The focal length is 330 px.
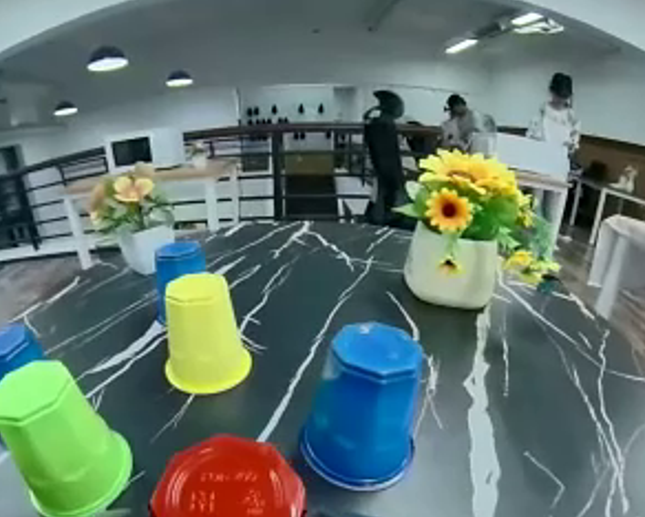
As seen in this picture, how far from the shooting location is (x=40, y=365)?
136mm

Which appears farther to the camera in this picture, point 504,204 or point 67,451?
point 504,204

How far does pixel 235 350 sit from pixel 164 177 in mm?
1841

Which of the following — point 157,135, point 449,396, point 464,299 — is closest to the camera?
point 449,396

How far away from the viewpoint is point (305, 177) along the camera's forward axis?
3.428 meters

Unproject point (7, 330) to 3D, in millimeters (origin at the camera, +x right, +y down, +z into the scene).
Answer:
(-221, 39, 166)

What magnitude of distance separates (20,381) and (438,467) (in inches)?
10.23

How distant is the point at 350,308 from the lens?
38.4cm

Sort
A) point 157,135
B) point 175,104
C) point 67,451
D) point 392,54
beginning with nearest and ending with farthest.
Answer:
point 67,451
point 157,135
point 175,104
point 392,54

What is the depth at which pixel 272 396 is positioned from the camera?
0.786 ft

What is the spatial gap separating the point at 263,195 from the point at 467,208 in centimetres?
310.8

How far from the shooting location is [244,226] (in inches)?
28.05

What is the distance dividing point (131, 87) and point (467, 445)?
536.0 centimetres

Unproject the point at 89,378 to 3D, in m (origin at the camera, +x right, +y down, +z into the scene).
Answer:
(-0.205, 0.100, 0.233)

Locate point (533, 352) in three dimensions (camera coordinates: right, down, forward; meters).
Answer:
(0.223, 0.084, 0.329)

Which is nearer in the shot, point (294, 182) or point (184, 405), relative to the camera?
point (184, 405)

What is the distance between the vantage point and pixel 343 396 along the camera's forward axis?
6.65 inches

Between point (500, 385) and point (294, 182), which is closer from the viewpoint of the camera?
point (500, 385)

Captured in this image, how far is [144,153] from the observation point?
6.500 ft

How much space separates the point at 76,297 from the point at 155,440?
319mm

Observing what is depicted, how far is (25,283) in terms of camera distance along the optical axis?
7.309 ft

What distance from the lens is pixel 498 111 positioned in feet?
17.706

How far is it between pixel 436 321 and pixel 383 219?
2.023 metres
